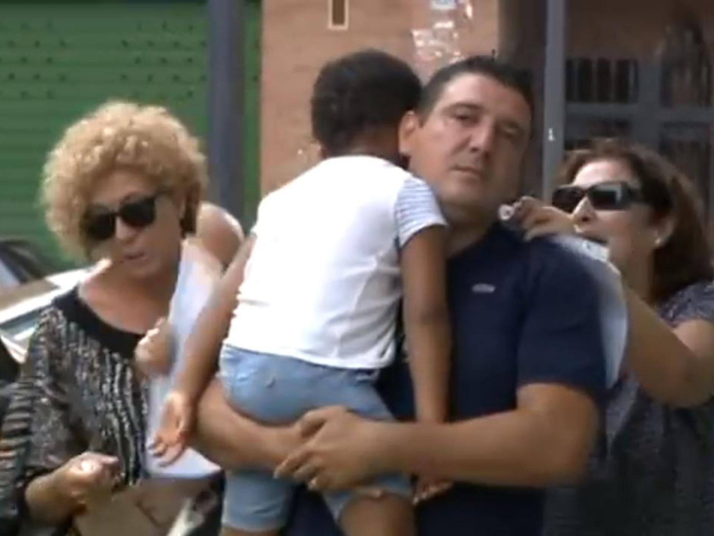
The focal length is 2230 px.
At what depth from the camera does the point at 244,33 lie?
12164mm

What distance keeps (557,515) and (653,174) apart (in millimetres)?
734

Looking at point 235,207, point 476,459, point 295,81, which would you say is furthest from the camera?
point 295,81

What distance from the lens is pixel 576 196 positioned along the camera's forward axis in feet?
13.6

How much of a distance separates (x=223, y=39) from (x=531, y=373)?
23.4ft

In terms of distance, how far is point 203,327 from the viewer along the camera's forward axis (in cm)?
359

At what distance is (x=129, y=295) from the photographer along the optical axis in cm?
436

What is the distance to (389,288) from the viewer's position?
3.40 metres

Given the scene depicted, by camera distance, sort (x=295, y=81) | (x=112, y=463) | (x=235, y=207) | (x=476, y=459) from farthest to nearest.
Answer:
(x=295, y=81)
(x=235, y=207)
(x=112, y=463)
(x=476, y=459)

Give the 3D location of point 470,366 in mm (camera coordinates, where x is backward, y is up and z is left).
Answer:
(-3307, -146, -168)

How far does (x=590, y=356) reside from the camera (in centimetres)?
329

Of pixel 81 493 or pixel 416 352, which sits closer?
pixel 416 352

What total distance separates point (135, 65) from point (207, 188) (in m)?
12.9

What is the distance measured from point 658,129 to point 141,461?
13.0m

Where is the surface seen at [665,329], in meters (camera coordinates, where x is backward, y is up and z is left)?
(-3.87, -0.11, -0.54)

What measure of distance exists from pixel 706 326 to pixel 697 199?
0.36 metres

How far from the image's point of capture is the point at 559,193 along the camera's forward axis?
4.21 m

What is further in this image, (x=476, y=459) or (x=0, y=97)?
(x=0, y=97)

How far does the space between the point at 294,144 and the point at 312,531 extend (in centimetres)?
1252

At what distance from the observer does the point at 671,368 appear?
3867 mm

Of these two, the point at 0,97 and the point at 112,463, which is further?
the point at 0,97

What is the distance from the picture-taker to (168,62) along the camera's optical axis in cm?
1733

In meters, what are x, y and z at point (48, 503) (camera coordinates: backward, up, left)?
(-4.21, -0.44, 0.58)
